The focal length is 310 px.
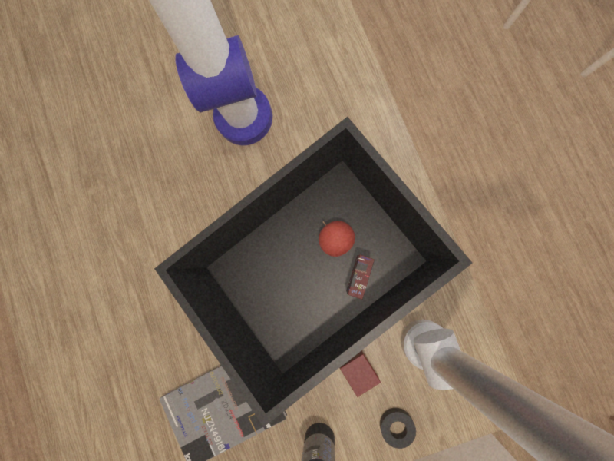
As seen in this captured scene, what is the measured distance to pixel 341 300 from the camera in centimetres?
64.0

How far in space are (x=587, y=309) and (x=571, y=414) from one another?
1.307m

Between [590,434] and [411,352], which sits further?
[411,352]

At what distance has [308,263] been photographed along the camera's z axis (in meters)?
0.653

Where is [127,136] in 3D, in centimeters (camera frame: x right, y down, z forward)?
(-41.5, -21.7, 71.7)

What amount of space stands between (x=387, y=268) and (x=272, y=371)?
1.003 feet

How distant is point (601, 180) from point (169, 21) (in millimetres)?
1624

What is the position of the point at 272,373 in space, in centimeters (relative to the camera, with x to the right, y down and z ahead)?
(-6.5, 27.3, 59.5)

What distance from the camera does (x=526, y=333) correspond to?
1232 millimetres

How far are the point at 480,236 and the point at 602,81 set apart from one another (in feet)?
2.737

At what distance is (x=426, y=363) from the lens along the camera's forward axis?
507 mm

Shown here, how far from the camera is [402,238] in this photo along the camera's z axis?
64.3 cm

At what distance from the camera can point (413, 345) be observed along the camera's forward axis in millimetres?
591

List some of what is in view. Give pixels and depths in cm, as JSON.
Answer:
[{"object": "box", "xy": [360, 374], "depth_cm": 59.7}, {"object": "book", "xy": [211, 416], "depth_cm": 62.6}]

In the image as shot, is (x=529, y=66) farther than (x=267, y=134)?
Yes

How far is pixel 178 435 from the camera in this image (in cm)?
62.7

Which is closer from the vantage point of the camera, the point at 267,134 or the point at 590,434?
the point at 590,434

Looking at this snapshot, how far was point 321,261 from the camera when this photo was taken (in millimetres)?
651
